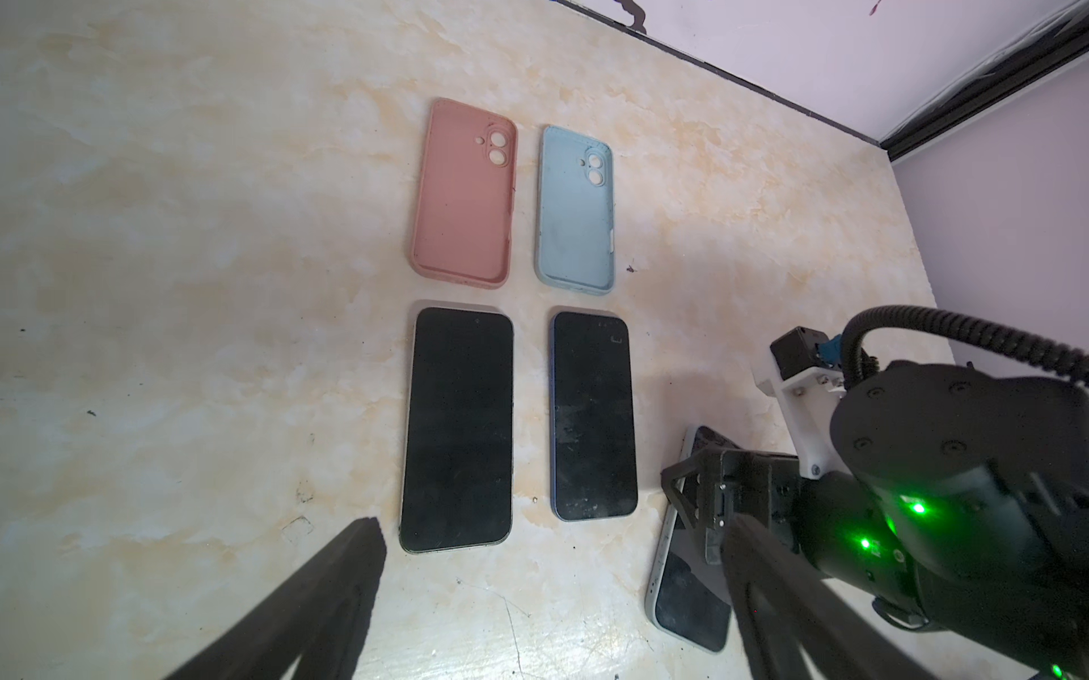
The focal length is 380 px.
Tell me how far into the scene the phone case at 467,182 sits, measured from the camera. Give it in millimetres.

311 millimetres

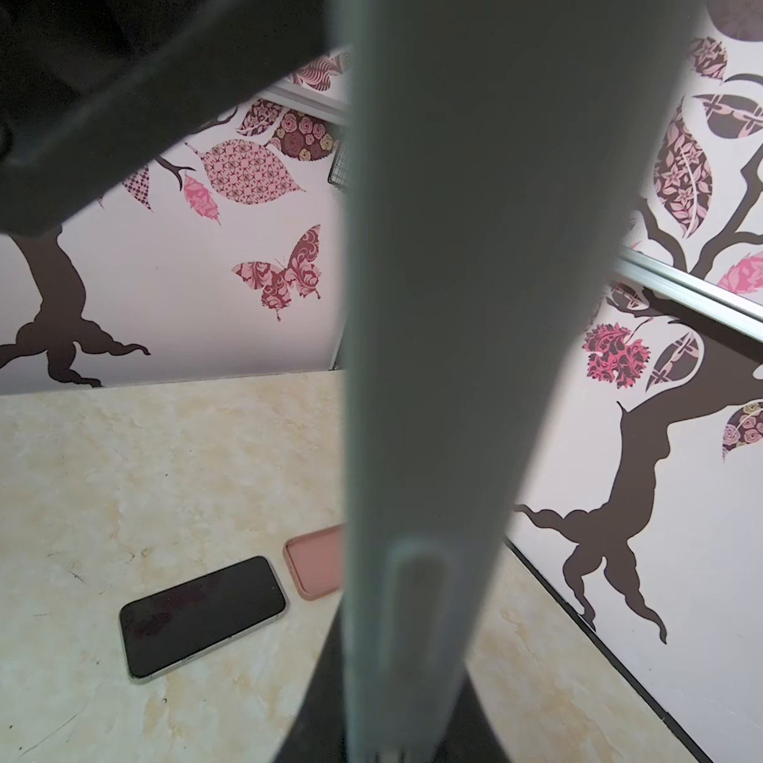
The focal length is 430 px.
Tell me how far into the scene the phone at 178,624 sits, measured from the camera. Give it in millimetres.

406 millimetres

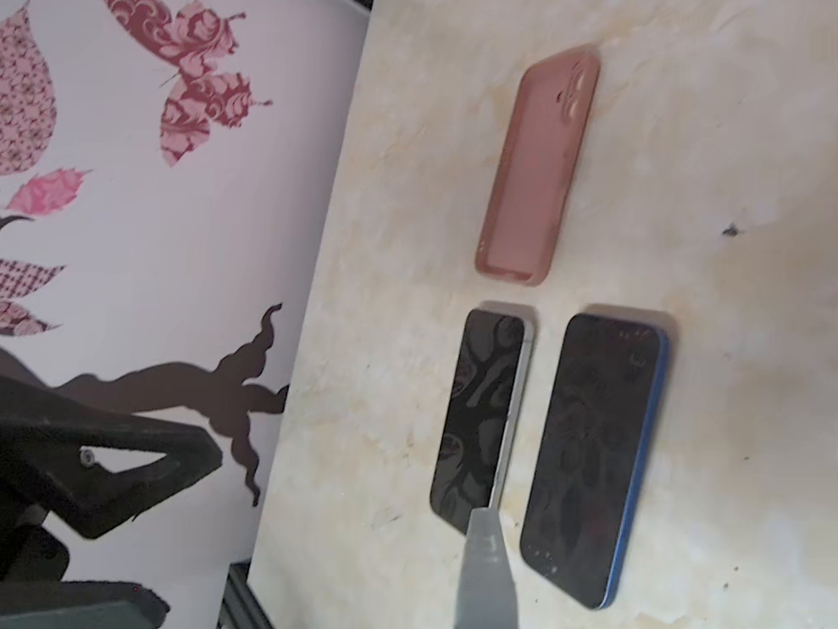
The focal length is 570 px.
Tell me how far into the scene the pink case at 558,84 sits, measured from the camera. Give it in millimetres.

401 millimetres

